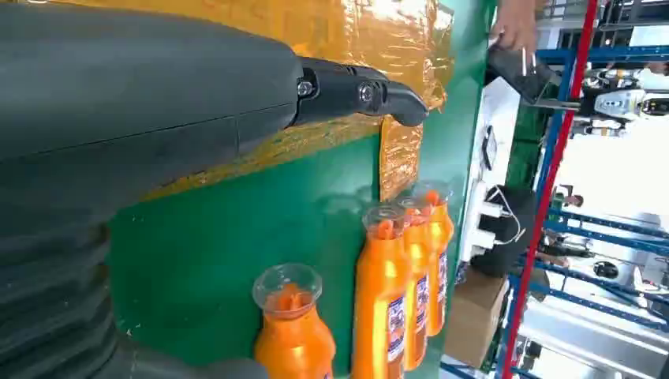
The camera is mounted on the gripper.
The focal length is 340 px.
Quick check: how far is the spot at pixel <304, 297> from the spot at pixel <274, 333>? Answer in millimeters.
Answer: 42mm
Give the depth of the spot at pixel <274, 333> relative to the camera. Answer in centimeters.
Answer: 31.6cm
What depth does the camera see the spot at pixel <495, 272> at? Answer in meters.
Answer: 1.016m
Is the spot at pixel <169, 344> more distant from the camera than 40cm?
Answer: no
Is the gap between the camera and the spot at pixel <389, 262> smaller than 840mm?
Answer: yes
